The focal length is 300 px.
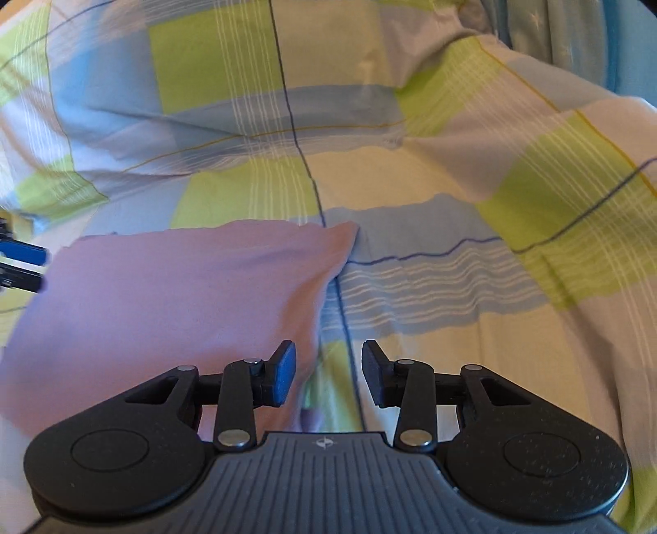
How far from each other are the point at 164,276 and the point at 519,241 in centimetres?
32.4

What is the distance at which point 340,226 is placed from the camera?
27.8 centimetres

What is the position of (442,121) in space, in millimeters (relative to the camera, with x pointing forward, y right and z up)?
(327, 145, 193)

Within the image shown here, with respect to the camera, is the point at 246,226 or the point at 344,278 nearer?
the point at 344,278

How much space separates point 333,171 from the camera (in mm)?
351

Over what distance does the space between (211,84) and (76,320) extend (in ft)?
1.105

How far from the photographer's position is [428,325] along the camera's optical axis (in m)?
0.195

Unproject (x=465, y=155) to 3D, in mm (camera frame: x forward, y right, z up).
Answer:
(287, 151, 131)

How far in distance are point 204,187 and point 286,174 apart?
0.354ft

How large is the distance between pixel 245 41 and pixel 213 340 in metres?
0.377

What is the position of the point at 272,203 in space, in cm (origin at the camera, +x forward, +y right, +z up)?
(31.8, -5.7, 7.8)

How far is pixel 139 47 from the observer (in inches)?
10.58

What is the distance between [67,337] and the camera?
20.8cm

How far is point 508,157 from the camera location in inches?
9.13

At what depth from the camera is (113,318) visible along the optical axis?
0.727 feet

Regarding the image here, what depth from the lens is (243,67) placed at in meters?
0.336

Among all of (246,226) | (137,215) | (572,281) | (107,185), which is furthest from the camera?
(107,185)

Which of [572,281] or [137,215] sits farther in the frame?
[137,215]

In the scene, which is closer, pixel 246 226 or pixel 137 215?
pixel 246 226

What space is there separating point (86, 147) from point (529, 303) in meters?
0.559

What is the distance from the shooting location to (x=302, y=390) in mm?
173

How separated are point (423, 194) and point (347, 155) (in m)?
0.130

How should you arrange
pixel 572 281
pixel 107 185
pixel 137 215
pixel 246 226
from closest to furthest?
pixel 572 281 < pixel 246 226 < pixel 137 215 < pixel 107 185
